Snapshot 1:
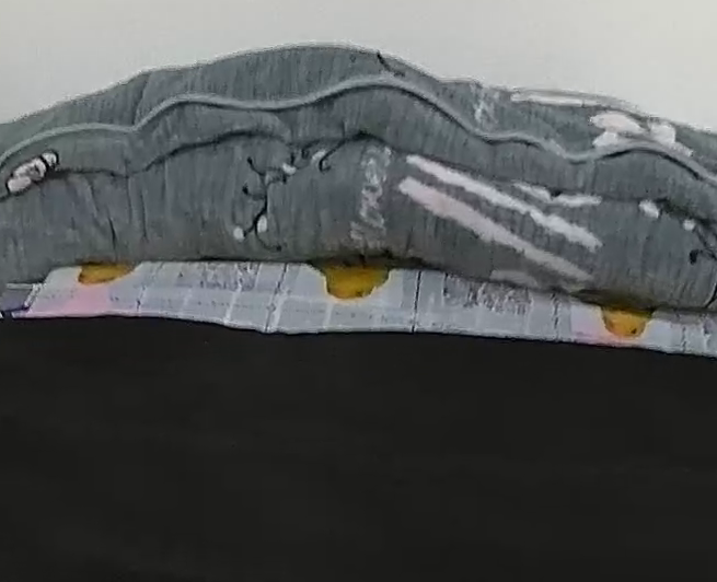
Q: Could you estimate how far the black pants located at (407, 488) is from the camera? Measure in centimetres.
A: 34.5
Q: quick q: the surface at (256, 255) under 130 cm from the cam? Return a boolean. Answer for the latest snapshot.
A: true
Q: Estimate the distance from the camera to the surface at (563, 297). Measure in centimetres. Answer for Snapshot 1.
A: 59.6
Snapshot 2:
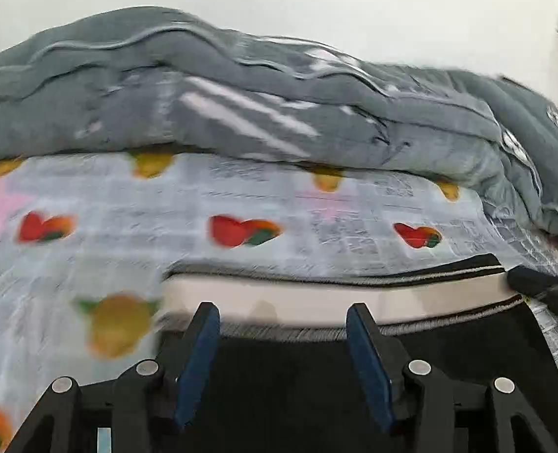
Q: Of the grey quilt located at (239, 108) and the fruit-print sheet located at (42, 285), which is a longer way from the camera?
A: grey quilt
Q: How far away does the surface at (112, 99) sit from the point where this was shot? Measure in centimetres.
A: 34.0
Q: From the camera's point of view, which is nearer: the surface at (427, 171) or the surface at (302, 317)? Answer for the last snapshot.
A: surface at (302, 317)
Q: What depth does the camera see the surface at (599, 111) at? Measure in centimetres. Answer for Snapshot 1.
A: 67.1
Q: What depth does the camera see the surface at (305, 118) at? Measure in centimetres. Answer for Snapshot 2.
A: 37.6
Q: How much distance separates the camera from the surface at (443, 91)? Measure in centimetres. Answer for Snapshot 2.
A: 44.7
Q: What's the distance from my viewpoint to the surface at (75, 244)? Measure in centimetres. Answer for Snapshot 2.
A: 26.7
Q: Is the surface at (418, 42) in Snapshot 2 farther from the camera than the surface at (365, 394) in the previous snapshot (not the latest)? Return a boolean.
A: true
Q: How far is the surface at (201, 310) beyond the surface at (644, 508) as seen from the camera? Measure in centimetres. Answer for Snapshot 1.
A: 26.5
